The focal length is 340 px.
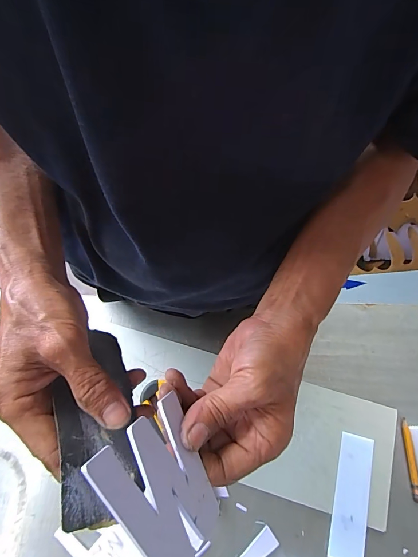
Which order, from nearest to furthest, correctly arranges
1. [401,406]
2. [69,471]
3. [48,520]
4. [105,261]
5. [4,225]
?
[69,471]
[4,225]
[105,261]
[48,520]
[401,406]

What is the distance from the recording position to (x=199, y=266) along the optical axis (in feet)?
1.00

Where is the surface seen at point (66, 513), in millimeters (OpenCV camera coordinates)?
(-80, 132, 186)

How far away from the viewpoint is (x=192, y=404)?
230 millimetres

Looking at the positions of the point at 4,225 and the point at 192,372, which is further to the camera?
the point at 192,372

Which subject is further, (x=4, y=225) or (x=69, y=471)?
(x=4, y=225)

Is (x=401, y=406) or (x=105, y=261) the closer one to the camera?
(x=105, y=261)

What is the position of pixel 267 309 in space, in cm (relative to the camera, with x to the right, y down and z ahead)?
(4.8, 2.6, 27.8)

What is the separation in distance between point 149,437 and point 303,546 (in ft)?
1.01

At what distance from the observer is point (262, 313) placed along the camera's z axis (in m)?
0.28

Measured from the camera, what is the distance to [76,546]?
14.59 inches

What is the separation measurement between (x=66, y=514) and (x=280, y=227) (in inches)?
9.60

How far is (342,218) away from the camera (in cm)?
29.6

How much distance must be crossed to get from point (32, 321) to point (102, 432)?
3.55 inches

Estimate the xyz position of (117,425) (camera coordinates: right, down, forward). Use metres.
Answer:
(-0.058, 0.094, 0.212)

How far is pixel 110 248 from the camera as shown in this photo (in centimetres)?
32.1

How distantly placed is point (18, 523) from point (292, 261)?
429 mm

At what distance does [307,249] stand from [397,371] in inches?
10.76

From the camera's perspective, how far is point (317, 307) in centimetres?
26.4

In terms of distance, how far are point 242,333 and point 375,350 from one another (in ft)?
0.93

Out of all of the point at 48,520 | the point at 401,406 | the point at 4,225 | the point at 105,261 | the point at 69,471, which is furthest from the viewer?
the point at 401,406

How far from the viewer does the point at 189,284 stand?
1.062 ft

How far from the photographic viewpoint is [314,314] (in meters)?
0.26
